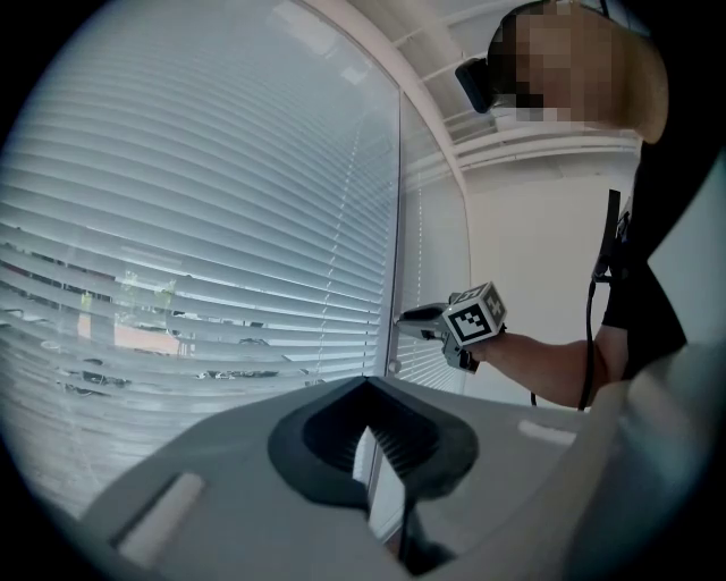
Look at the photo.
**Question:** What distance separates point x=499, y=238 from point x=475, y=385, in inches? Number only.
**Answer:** 49.8

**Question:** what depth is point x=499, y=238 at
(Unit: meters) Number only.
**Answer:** 1.280

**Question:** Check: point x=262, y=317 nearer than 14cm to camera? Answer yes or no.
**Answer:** no

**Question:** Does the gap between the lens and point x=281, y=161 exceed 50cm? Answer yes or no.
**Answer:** no

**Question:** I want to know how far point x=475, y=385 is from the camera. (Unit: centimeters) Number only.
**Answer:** 108.0

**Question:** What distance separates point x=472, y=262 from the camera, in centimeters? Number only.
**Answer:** 137.3

